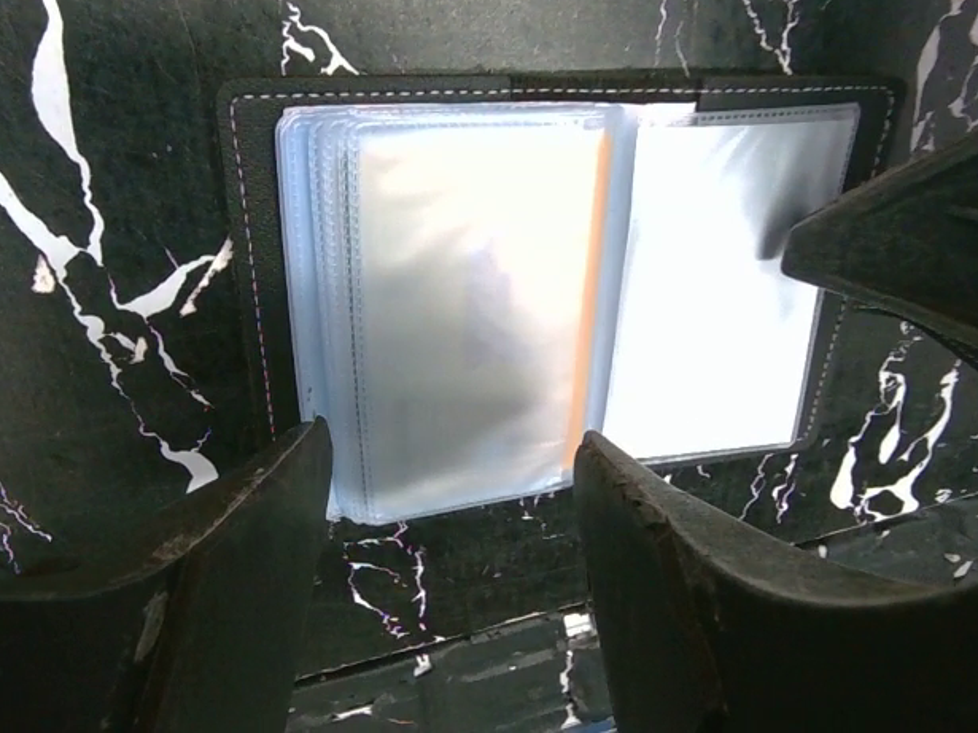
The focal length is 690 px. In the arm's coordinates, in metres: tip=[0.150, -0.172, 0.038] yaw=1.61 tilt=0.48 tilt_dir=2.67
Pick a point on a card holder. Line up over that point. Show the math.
Card holder: at (514, 280)
Spot straight below the gripper: (433, 408)
Error right in the picture ~ 0.019 m
Error up in the picture ~ 0.029 m
Picture right, in the arm's axes = (cos(yaw), sin(yaw)) = (cos(1.61), sin(1.61)) = (-0.039, 0.999)
Picture up, in the arm's axes = (-sin(yaw), cos(yaw)) = (-0.999, -0.039)
Move = error right * picture right + error up * picture up = 0.019 * (-0.039, 0.999) + 0.029 * (-0.999, -0.039) = (-0.030, 0.018) m
New position = tip + move = (0.150, -0.172) + (-0.030, 0.018) = (0.120, -0.154) m
Length of the move = sqrt((-0.030)**2 + 0.018**2) = 0.035 m
Lined up to begin with (within 0.02 m)? 0.035 >= 0.02, so no
